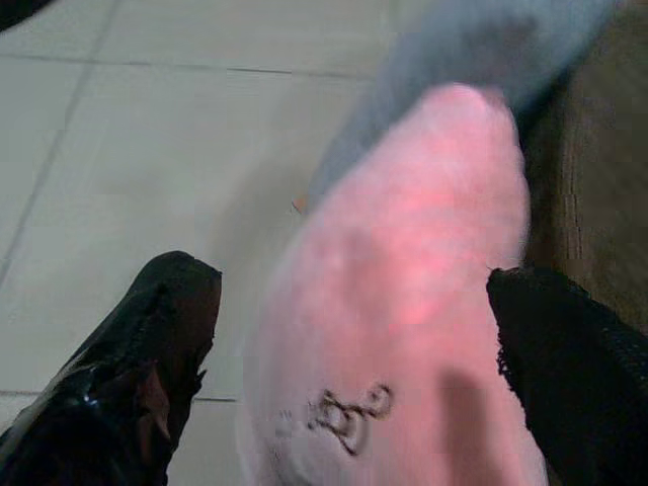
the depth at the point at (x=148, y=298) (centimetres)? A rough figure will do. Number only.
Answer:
8
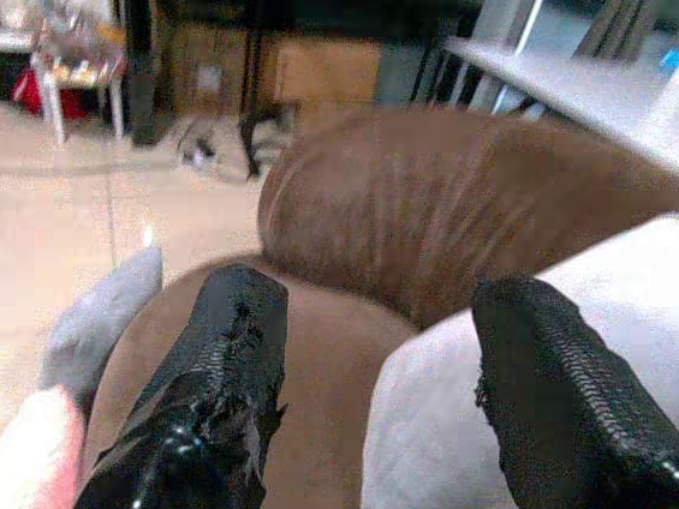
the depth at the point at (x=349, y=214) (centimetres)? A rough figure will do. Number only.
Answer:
81
